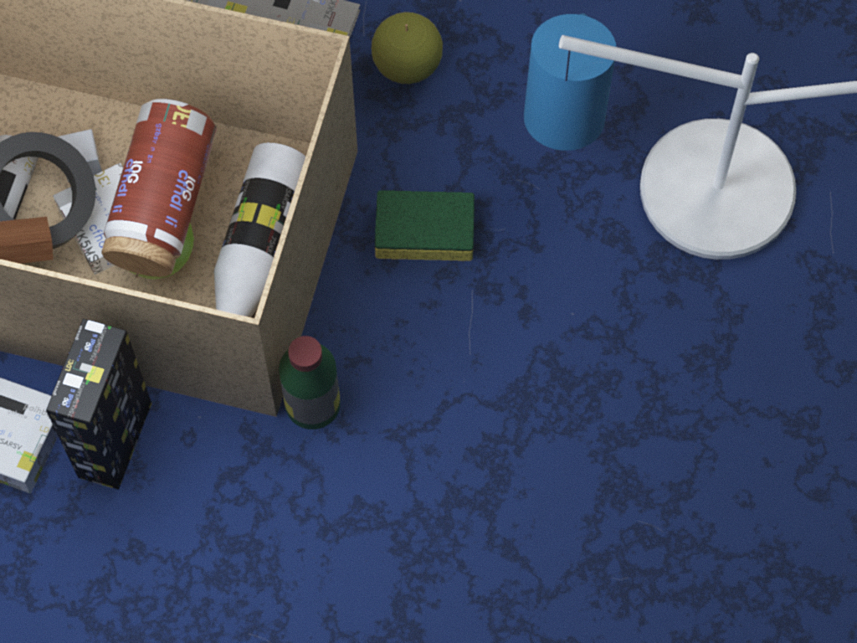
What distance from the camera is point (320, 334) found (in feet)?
6.575

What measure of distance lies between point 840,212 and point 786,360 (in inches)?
6.88

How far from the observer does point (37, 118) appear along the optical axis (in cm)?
210.0

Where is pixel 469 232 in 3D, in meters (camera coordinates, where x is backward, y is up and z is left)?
(-2.017, 0.088, -0.040)

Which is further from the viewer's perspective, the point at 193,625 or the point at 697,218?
the point at 697,218

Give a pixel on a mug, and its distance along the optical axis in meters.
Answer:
(575, 98), 1.910 meters

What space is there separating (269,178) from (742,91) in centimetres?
46.7

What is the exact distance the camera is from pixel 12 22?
6.608ft

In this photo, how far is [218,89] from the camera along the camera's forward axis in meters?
2.032

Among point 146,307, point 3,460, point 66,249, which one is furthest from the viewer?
point 66,249

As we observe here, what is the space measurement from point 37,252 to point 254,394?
0.798 feet

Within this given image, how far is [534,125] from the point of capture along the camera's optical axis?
197.1 cm

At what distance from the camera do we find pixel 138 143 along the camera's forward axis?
1893 mm

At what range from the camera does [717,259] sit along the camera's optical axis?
2035mm

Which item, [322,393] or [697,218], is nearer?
[322,393]

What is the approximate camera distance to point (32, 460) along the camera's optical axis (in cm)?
191.6

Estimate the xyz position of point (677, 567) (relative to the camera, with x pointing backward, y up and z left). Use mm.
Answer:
(-1907, -229, -232)

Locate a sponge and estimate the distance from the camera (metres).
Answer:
(424, 225), 2.020 metres

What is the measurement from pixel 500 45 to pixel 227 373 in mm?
490
